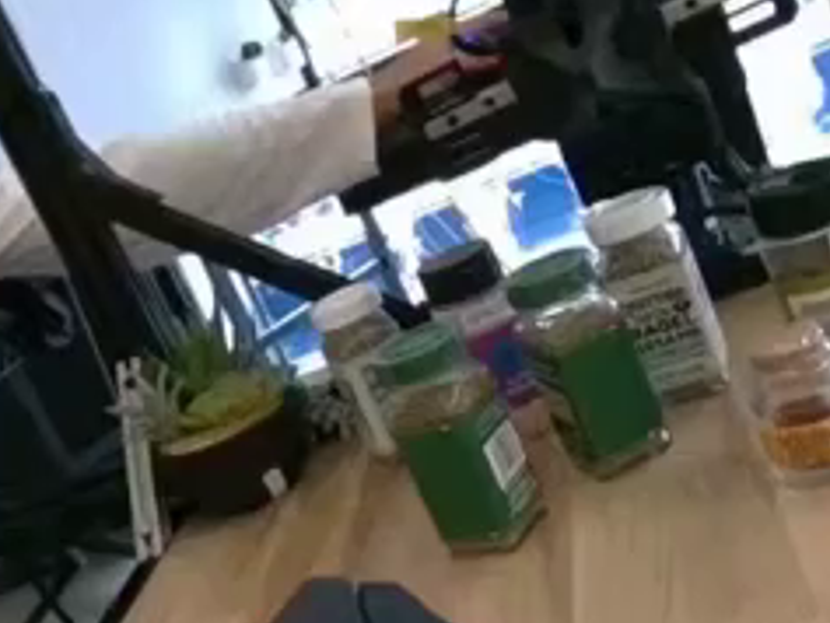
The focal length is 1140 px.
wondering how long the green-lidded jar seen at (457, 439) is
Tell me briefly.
Maybe 11.2 centimetres.
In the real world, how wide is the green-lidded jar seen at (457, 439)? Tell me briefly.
roughly 5.0 centimetres
